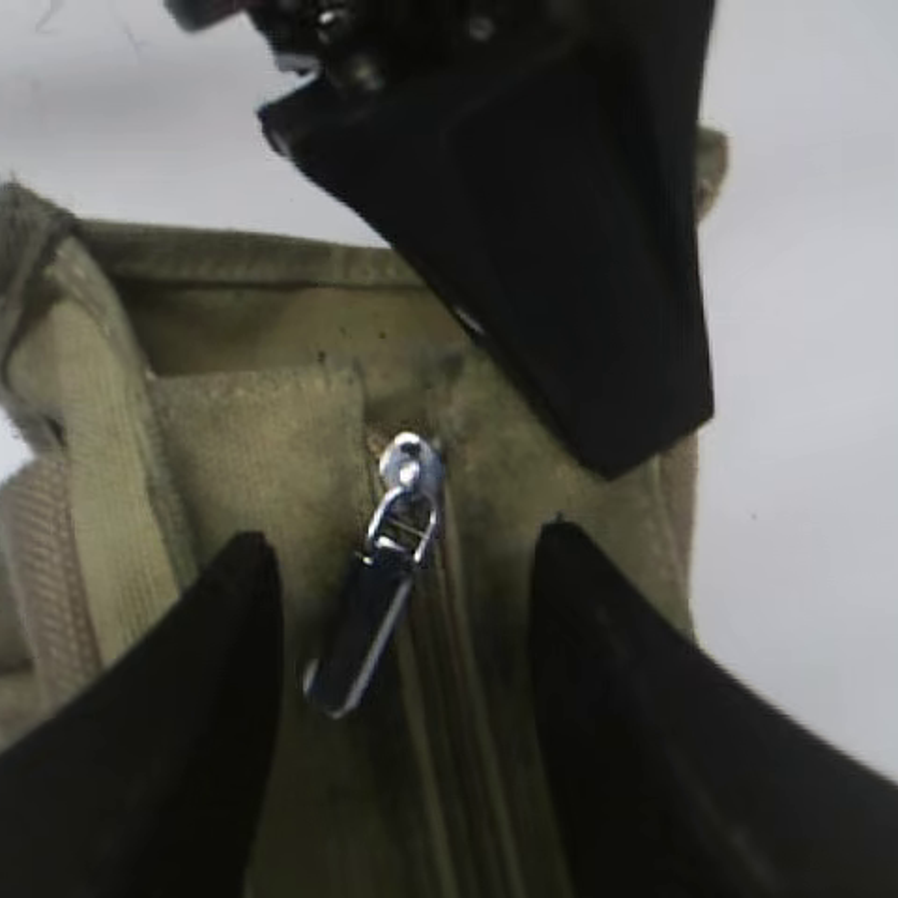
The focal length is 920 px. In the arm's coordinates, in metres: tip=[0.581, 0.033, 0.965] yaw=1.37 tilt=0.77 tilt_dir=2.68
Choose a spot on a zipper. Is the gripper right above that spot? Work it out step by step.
Zipper: at (442, 784)
Going straight down, the gripper lands at: (410, 607)
Error right in the picture ≈ 0.006 m
Error up in the picture ≈ -0.022 m
Picture right, in the arm's axes = (cos(yaw), sin(yaw)) = (cos(1.37), sin(1.37)) = (0.199, 0.980)
Picture up, in the arm's axes = (-sin(yaw), cos(yaw)) = (-0.980, 0.199)
Move = error right × picture right + error up × picture up = 0.006 × (0.199, 0.980) + (-0.022) × (-0.980, 0.199) = (0.023, 0.002) m
Target = tip + move = (0.581, 0.033) + (0.023, 0.002) = (0.604, 0.035) m
Length of the move = √(0.023² + 0.002²) = 0.023 m
Lined up (within 0.02 m)? 0.023 ≥ 0.02, so no
